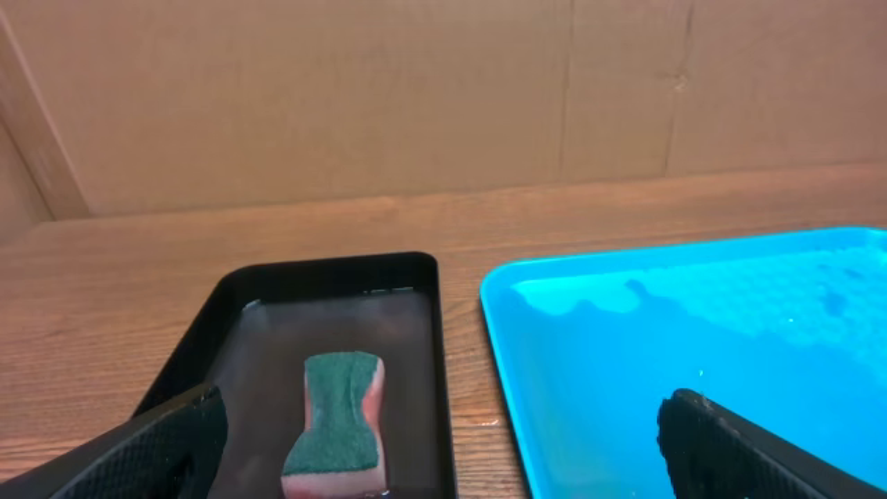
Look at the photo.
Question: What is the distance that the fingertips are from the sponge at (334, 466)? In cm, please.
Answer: The sponge at (334, 466) sits 17.7 cm from the gripper's fingertips.

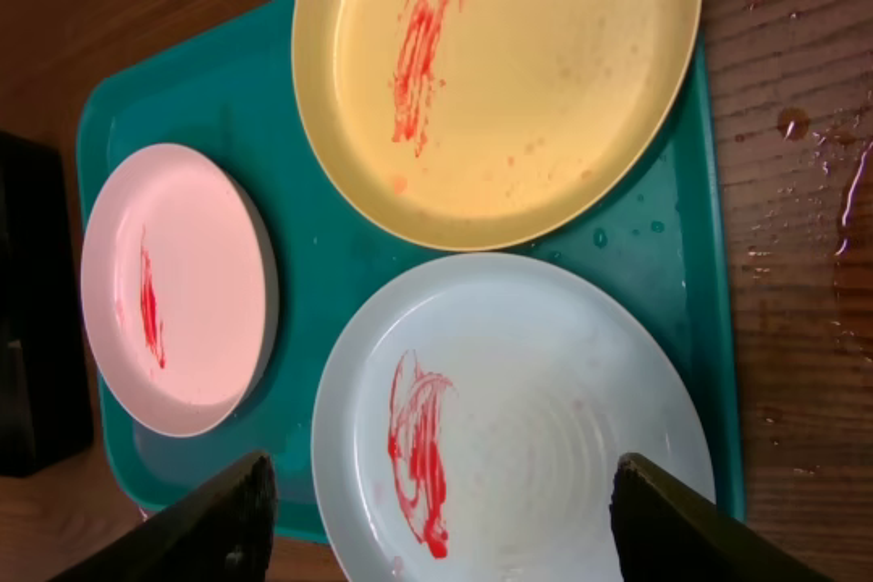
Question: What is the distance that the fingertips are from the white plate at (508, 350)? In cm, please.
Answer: The white plate at (508, 350) sits 14.7 cm from the gripper's fingertips.

